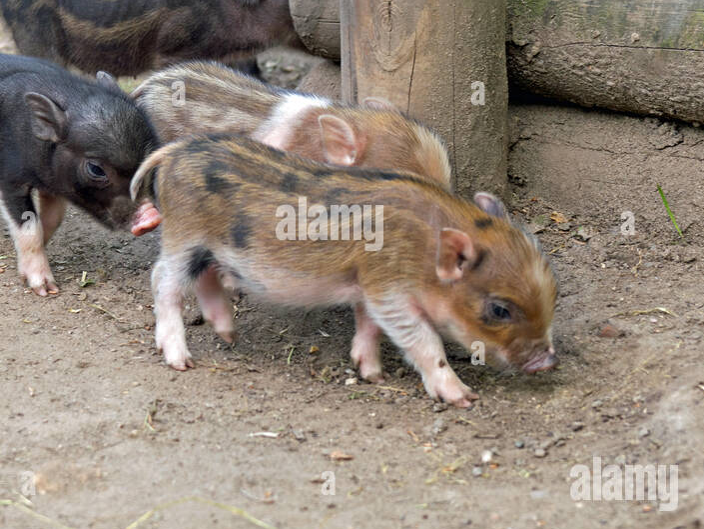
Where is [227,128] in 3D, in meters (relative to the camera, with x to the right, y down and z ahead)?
(-0.58, -0.63, 6.09)

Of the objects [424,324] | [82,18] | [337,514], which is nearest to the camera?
[337,514]

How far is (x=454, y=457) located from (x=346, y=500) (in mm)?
493

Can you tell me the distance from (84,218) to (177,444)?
8.29 ft

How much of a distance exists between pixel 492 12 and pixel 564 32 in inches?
15.4

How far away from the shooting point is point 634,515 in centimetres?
414

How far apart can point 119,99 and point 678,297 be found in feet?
8.43

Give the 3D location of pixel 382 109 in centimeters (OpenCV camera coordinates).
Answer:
(13, -65, 558)

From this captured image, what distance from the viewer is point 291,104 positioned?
19.4 feet

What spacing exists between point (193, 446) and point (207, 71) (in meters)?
2.34

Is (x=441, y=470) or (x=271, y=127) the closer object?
(x=441, y=470)

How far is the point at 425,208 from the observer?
5.04 meters

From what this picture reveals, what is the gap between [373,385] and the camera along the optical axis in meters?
5.18

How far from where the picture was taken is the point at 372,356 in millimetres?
5262

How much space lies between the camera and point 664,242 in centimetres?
578

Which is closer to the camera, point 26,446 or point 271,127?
point 26,446

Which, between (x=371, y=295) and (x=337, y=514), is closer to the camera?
(x=337, y=514)

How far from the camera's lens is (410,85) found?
5618 mm

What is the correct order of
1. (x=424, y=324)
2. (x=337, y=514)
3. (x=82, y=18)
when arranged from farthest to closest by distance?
(x=82, y=18) → (x=424, y=324) → (x=337, y=514)

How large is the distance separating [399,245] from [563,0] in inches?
58.4

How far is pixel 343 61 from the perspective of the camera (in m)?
5.84

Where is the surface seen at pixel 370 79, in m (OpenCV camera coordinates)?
(0.08, -0.79, 5.67)

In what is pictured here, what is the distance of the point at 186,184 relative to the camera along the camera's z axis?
5206mm
